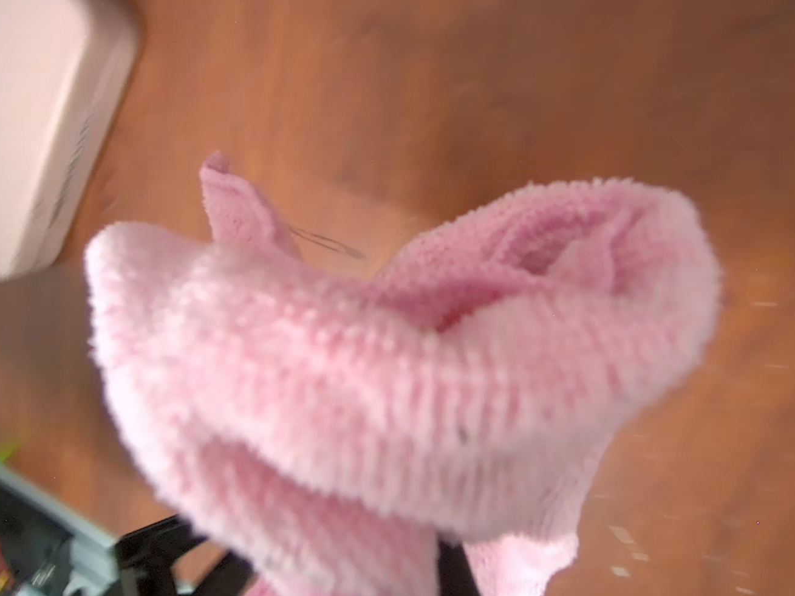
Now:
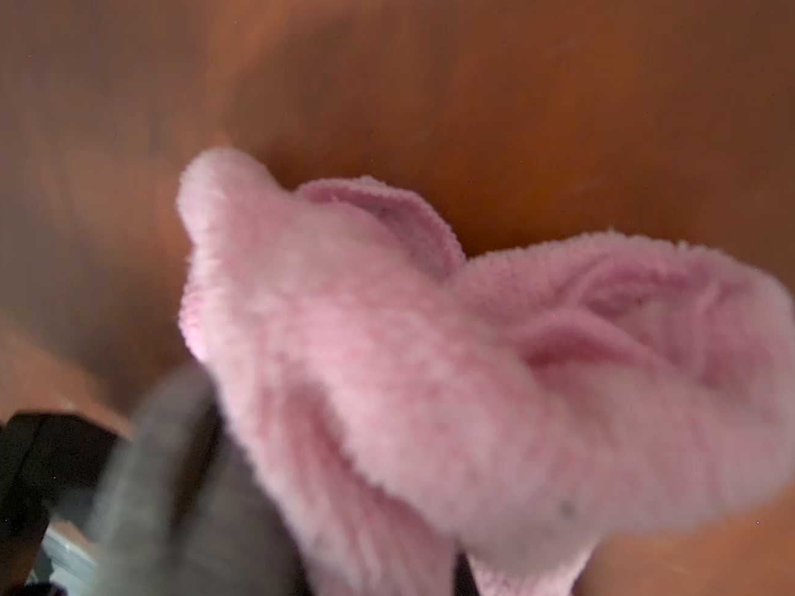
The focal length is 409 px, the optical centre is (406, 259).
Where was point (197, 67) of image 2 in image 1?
[381, 144]
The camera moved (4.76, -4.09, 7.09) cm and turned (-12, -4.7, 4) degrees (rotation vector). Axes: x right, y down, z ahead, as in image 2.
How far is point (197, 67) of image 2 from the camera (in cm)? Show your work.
Match in image 1: (381, 144)
Lens distortion: small, but non-square pixels can throw off triangulation
Estimated depth: about 9.5 cm
